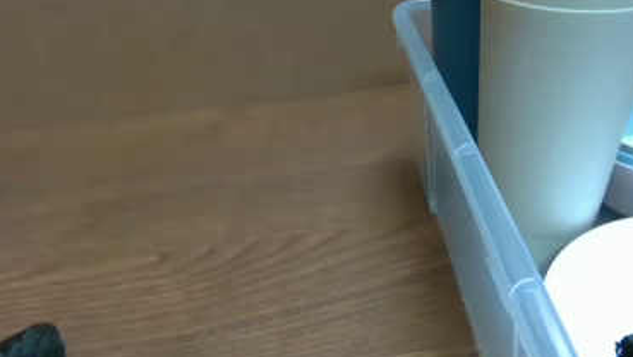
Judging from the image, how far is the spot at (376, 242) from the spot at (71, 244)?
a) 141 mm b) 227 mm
b) 227 mm
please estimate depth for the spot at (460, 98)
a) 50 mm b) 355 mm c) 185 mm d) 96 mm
b) 355 mm
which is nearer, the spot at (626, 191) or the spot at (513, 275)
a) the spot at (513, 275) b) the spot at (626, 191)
a) the spot at (513, 275)
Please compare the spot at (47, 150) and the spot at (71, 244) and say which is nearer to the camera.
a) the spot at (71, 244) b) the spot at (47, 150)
a) the spot at (71, 244)
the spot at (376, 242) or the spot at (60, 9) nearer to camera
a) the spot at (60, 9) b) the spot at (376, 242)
b) the spot at (376, 242)
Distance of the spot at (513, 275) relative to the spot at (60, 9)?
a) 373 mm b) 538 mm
b) 538 mm
